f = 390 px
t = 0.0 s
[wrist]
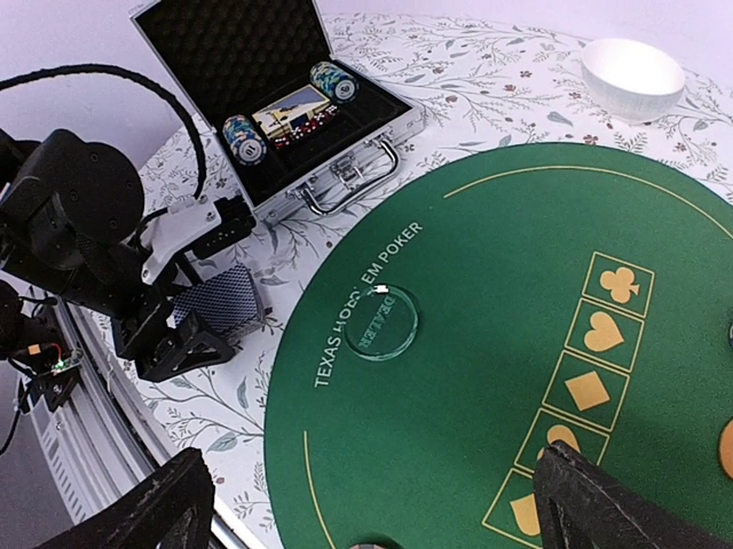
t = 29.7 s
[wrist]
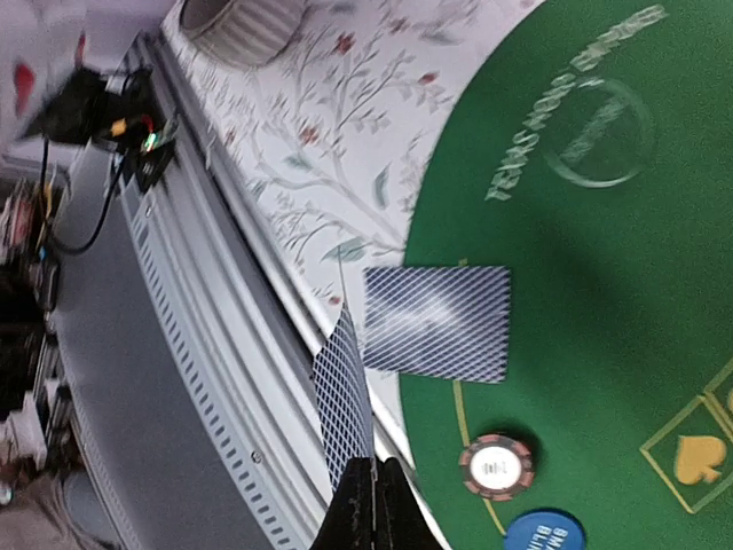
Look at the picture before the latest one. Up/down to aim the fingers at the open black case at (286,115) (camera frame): Up.
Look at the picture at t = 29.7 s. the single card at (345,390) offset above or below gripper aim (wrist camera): 0.6 cm up.
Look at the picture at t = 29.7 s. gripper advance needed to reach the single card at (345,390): 2.7 cm.
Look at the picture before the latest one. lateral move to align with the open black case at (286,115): 10.1 cm to the left.
